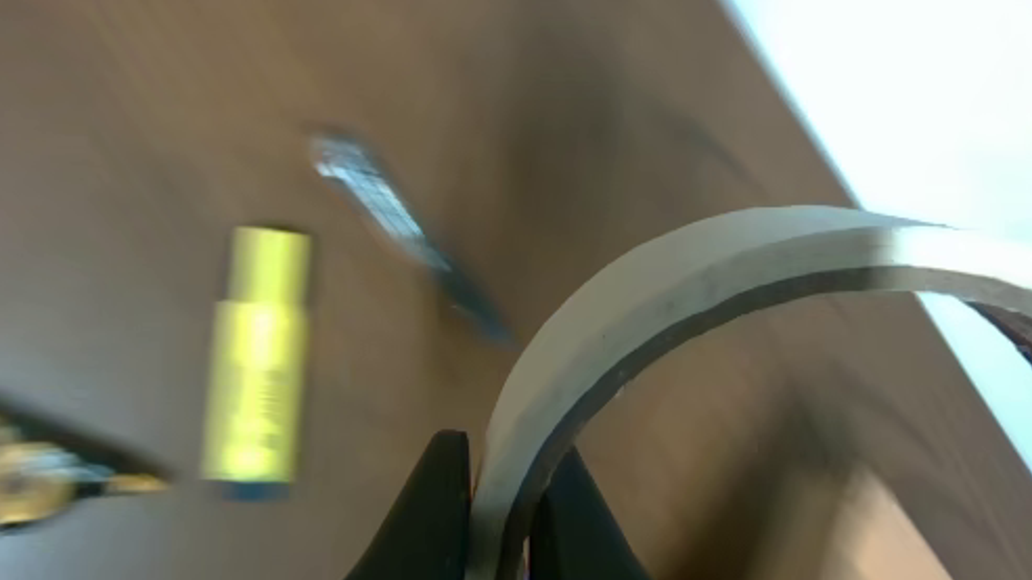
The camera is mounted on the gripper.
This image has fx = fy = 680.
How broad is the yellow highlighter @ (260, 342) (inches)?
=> ~1.6 inches
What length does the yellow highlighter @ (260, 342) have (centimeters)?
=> ~11.8 centimeters
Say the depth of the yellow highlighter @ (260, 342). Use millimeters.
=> ~296 millimeters
